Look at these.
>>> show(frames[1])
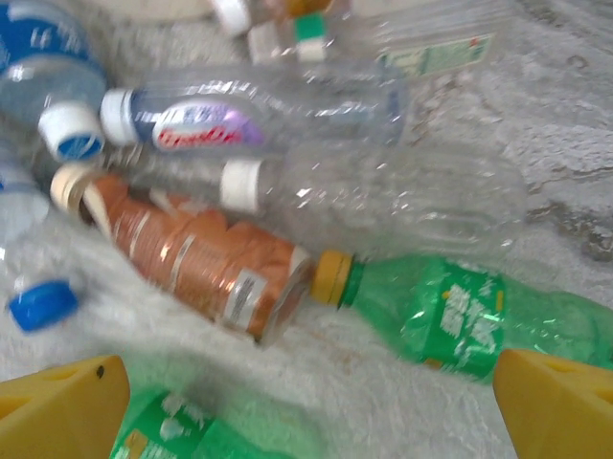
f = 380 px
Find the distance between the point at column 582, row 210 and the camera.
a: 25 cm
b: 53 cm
a: 25 cm
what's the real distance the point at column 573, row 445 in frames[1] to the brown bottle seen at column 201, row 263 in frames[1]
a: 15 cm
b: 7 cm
a: 15 cm
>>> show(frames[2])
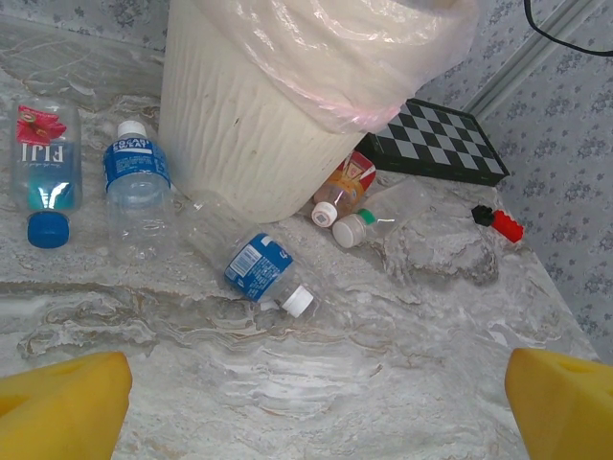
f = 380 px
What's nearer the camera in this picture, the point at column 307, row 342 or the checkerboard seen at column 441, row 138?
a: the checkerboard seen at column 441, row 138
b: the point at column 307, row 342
b: the point at column 307, row 342
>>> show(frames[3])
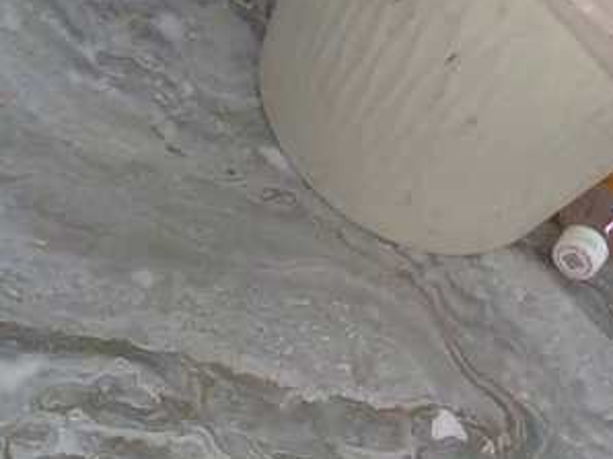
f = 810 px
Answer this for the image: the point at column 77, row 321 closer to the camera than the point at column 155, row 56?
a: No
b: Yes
b: Yes
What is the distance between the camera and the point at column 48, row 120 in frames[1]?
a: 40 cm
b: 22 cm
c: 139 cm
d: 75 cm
b: 22 cm
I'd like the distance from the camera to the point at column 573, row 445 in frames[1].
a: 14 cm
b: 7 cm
b: 7 cm
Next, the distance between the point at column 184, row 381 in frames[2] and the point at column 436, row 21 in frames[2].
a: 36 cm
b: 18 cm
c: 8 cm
a: 36 cm
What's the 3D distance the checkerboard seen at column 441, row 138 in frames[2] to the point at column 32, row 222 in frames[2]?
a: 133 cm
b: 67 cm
b: 67 cm
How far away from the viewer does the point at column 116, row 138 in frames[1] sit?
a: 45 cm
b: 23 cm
b: 23 cm
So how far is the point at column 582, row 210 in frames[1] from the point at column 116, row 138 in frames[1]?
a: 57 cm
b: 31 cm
b: 31 cm
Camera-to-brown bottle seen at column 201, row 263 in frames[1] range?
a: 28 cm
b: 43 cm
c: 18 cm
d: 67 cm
c: 18 cm
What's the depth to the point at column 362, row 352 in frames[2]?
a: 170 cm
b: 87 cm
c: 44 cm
c: 44 cm
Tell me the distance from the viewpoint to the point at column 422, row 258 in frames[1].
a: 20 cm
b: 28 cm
a: 20 cm
